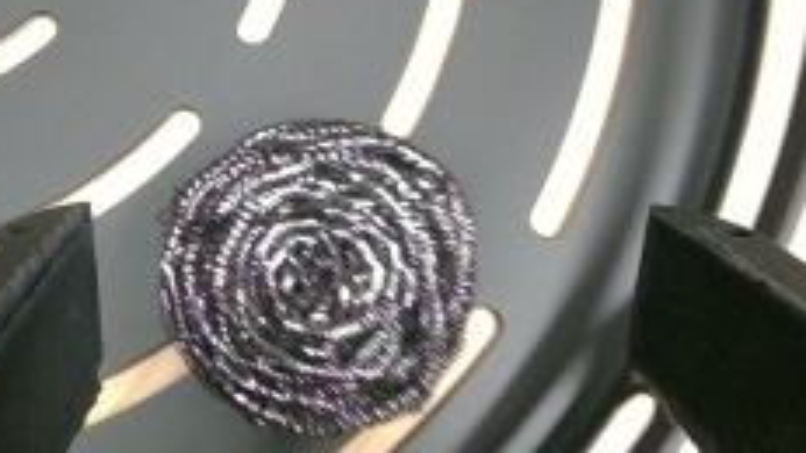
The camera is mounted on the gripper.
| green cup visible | NO |
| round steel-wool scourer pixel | (319, 277) |
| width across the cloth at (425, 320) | not found |
